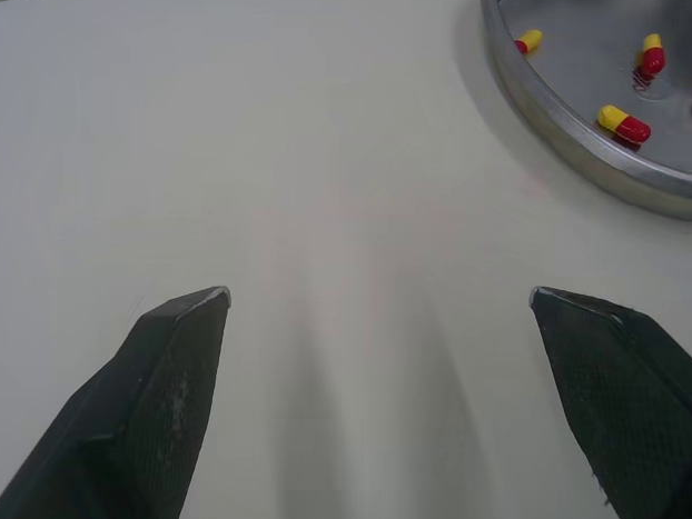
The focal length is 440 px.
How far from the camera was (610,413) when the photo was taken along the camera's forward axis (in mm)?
72

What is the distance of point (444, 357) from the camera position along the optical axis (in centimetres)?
14.0

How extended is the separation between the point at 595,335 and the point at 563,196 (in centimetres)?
10.2

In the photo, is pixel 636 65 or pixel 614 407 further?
pixel 636 65

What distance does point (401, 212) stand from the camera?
0.168 metres

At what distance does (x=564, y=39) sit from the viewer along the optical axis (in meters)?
0.204

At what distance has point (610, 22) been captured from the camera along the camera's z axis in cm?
20.6

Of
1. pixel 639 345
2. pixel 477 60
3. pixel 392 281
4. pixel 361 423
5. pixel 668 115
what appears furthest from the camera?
pixel 477 60

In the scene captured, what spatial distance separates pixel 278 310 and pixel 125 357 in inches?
3.50

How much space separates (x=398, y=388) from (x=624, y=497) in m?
0.074

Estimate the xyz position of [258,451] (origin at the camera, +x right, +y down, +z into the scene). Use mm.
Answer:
(-26, 58, 131)

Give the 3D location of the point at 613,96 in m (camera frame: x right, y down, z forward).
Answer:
(0.115, -0.070, 0.186)

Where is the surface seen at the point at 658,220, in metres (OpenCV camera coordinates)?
(0.112, -0.014, 0.155)

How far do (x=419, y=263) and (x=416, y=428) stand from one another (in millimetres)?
56

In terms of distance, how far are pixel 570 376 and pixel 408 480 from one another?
2.46 inches

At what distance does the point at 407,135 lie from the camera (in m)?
0.187

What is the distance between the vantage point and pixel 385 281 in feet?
0.508

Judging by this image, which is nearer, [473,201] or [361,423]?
[361,423]

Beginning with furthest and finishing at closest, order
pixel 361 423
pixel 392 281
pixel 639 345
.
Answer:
pixel 392 281, pixel 361 423, pixel 639 345

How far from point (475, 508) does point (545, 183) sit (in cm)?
11.6

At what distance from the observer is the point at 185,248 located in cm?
17.0

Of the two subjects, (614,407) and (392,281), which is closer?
(614,407)

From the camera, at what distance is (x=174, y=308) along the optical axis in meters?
0.079
